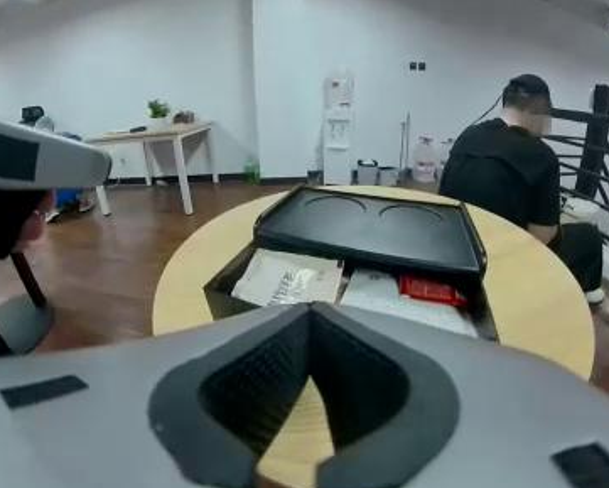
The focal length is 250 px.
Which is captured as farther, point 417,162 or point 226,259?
point 417,162

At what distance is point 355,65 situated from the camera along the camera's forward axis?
7.471ft

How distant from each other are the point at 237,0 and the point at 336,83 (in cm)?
145.4

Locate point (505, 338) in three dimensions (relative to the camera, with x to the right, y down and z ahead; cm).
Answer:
(18.3, 9.7, 20.5)

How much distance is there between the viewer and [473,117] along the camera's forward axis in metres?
2.536

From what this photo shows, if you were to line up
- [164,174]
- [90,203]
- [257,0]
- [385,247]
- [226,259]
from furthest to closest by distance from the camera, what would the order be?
[164,174], [90,203], [257,0], [226,259], [385,247]

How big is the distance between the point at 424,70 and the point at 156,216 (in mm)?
3241

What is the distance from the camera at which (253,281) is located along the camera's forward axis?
247 millimetres

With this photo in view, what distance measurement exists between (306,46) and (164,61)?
164.4cm

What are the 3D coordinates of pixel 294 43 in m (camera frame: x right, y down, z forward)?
(-0.109, -1.968, 2.024)

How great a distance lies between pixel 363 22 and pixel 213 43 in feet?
5.521

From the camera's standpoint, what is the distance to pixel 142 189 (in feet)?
9.005

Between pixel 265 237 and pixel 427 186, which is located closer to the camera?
pixel 265 237

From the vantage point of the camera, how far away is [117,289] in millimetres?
1340

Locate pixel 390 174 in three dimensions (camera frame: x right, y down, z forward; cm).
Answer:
(93.6, -72.1, 259.7)

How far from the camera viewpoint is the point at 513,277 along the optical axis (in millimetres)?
277

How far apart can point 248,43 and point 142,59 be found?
4.278 ft

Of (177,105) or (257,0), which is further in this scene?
(177,105)

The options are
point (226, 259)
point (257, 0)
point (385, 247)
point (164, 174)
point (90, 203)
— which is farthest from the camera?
point (164, 174)

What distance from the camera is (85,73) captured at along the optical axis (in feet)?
7.028

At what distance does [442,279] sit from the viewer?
22.8 cm

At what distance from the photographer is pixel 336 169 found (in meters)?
2.652

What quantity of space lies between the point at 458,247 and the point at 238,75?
290.5cm
